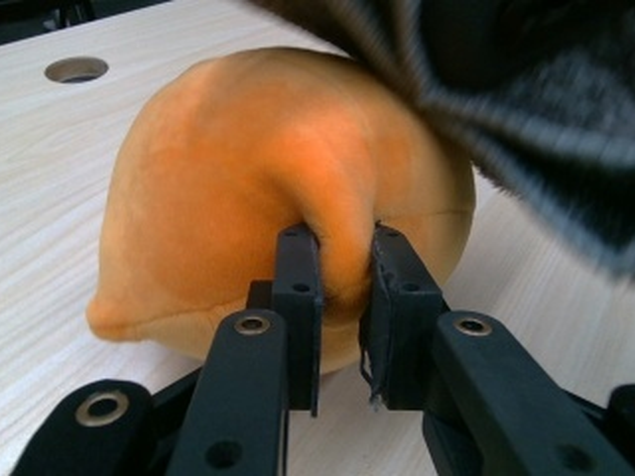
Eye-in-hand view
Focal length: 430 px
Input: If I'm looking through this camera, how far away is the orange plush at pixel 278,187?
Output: 9.5 cm
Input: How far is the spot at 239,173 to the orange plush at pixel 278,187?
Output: 1.4 cm
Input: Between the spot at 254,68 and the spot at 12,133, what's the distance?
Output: 26.5 cm
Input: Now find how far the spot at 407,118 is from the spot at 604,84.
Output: 4.7 cm
